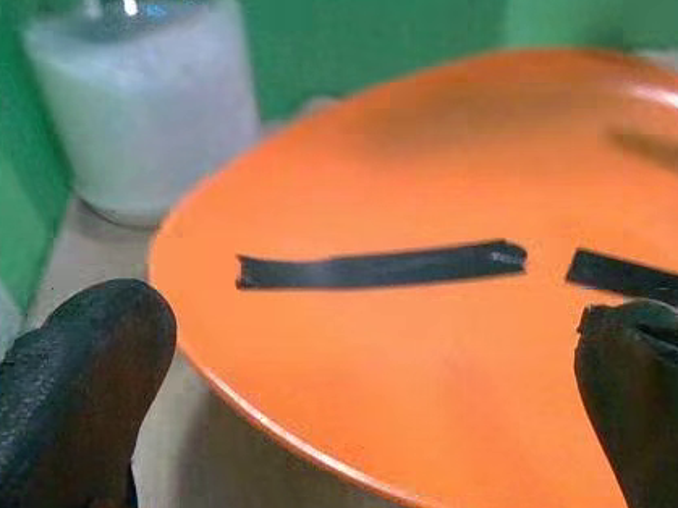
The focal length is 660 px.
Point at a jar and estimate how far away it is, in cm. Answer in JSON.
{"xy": [130, 25], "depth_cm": 28.6}
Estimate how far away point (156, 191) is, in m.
0.33
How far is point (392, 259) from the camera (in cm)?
22.8
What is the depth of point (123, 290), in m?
0.09
